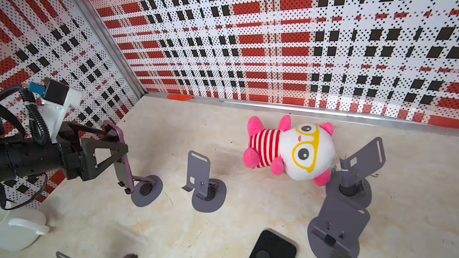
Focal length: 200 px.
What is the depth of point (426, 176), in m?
0.383
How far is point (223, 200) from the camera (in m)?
0.447
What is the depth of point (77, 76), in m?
0.650
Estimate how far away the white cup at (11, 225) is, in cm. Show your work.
Physical span ≈ 10.0 cm
Endpoints: (8, 250), (13, 209)
Apparent span = √((13 - 8)² + (250 - 209)²) = 41 px
Distance from the camera = focal length × physical span / apparent span = 200 × 10.0 / 41 = 48.8 cm
